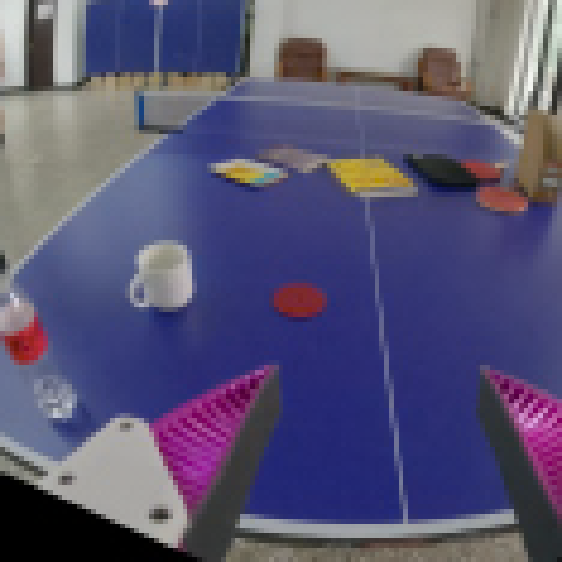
- pixel of the small red coaster-like disc: (300, 300)
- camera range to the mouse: Not in this picture.
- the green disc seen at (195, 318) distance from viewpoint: No green disc visible.
- the white mug depth (from camera): 0.6 m.
- estimated depth of the spot at (338, 170): 1.2 m.
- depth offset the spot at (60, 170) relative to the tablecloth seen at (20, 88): Not visible.
